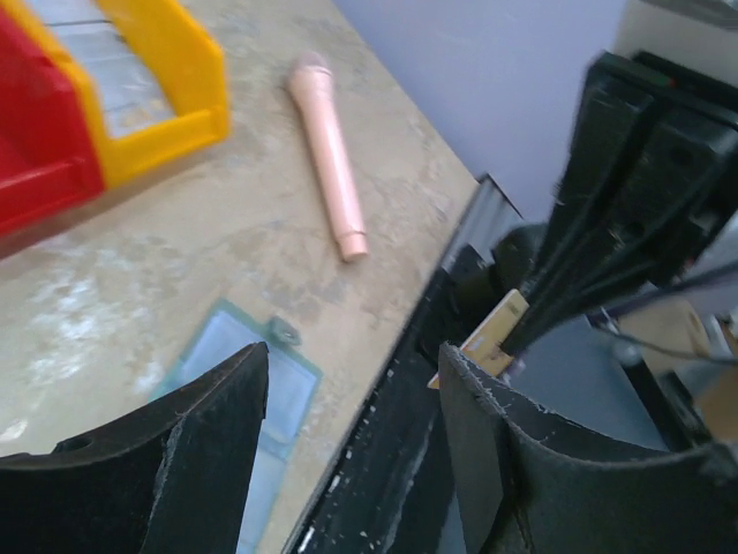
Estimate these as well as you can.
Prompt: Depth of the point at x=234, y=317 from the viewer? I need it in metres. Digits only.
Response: 0.33

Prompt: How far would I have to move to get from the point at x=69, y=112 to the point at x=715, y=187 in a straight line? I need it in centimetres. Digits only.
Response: 32

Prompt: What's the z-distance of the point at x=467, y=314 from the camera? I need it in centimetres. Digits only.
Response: 50

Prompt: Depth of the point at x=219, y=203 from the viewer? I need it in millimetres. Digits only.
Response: 372

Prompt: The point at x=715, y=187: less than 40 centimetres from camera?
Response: Yep.

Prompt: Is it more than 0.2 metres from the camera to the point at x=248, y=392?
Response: Nope.

